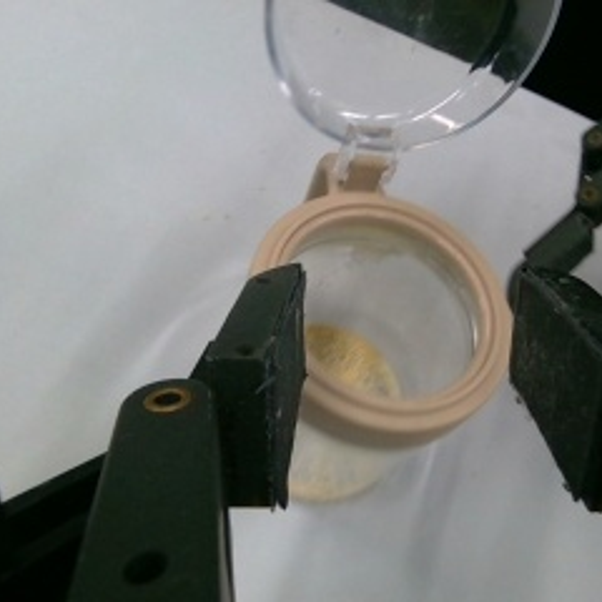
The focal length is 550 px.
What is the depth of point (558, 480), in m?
0.25
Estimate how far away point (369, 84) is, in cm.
16.1
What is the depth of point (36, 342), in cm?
21.7
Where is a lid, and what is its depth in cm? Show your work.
Position in the image: (397, 68)
Edge pixels: (279, 75), (525, 75)
Size in the image = 525 − 279 = 246 px
Real size ≈ 7.0 cm
Distance = focal length × real size ÷ size in the image = 550 × 7.0 ÷ 246 = 15.7 cm
